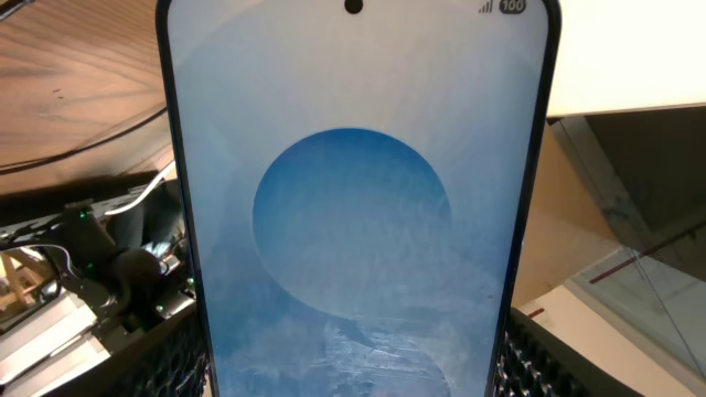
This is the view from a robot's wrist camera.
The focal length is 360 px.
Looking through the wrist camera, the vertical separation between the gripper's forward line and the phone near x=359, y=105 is fifty-eight millimetres up.
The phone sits seventy-one millimetres from the camera.
